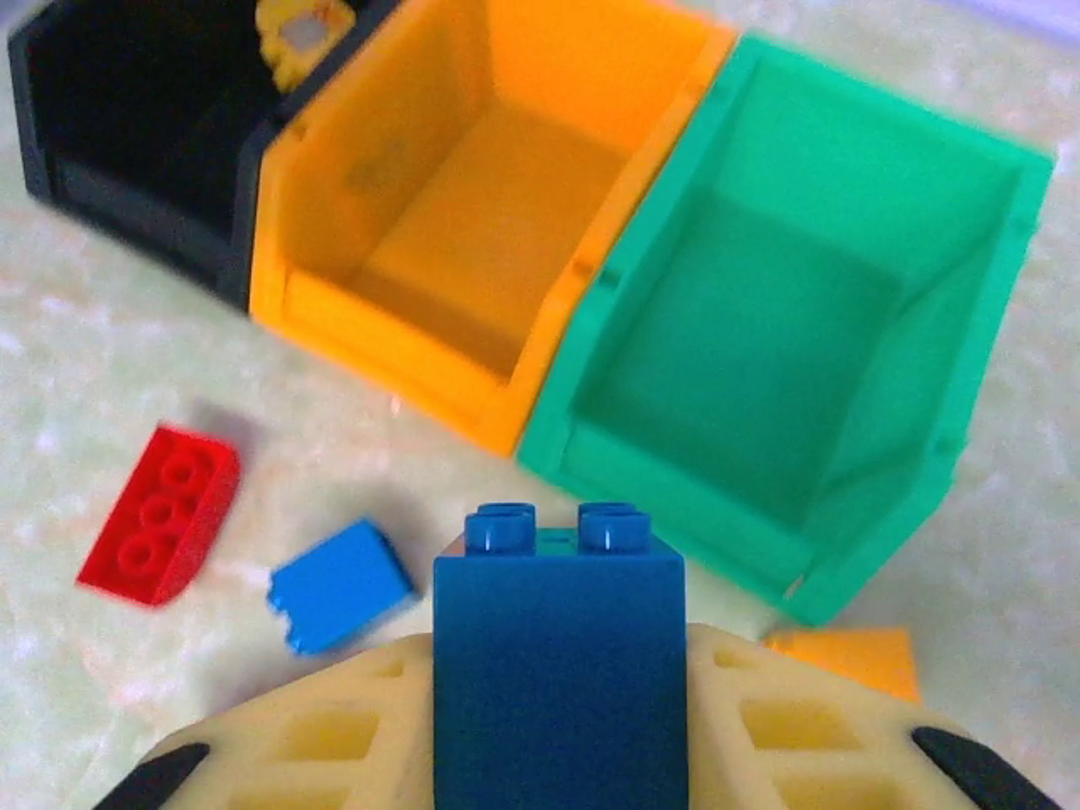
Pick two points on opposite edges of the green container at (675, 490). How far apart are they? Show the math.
True size ≈ 12.1 cm
Edge pixels: (629, 224), (971, 415)
Size in pixels = √((971 − 629)² + (415 − 224)²) = 392 px
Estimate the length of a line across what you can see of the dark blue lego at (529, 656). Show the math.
True size ≈ 3.0 cm
Edge pixels: (434, 656), (685, 656)
Size in pixels = 685 − 434 = 251 px
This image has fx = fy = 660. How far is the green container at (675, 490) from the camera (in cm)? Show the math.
Depth = focal length × true size ÷ size in pixels = 660 × 12.1 ÷ 392 = 20.4 cm
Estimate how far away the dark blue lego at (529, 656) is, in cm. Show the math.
Depth = focal length × true size ÷ size in pixels = 660 × 3.0 ÷ 251 = 7.9 cm
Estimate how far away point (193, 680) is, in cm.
24.2
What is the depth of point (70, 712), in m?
0.238
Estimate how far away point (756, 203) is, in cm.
30.5
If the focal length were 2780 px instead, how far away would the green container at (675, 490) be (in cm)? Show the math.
Depth = focal length × true size ÷ size in pixels = 2780 × 12.1 ÷ 392 = 85.8 cm
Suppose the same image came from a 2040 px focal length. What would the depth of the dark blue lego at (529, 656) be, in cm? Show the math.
Depth = focal length × true size ÷ size in pixels = 2040 × 3.0 ÷ 251 = 24.4 cm
